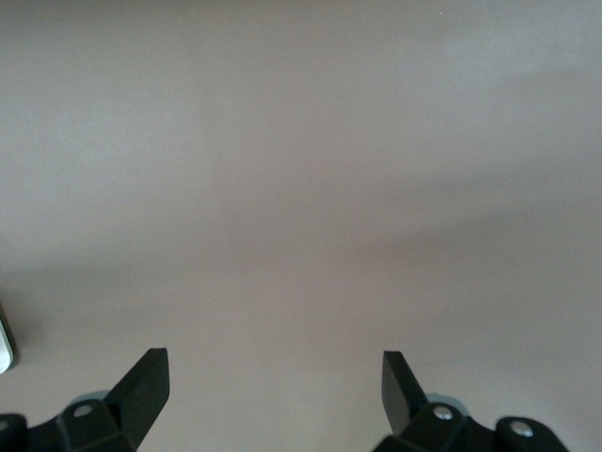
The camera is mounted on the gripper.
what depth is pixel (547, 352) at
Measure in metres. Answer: Looks like 0.618 m.
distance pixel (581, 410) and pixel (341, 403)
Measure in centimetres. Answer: roughly 43.4 cm
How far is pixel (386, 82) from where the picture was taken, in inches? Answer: About 20.1 in.
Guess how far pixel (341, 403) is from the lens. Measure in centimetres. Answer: It's 62.5 cm away.
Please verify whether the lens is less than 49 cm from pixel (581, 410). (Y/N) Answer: N
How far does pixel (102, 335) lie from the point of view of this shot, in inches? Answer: Somewhere near 22.8 in.
